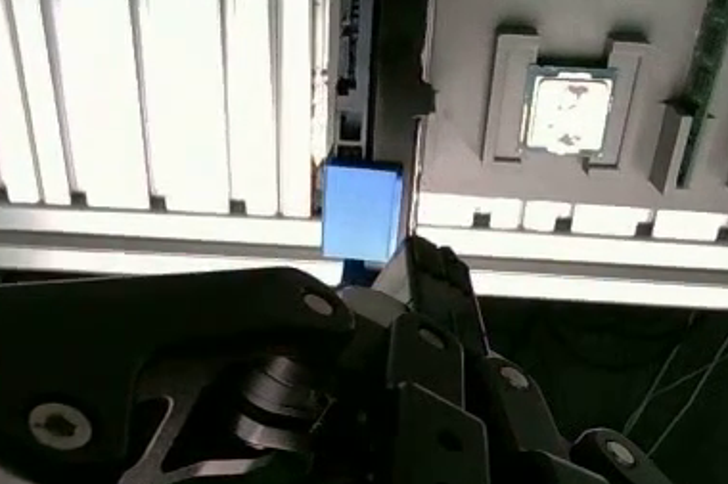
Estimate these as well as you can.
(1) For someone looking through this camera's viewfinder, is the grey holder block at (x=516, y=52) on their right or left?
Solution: right
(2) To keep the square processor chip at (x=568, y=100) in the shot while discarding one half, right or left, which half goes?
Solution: left
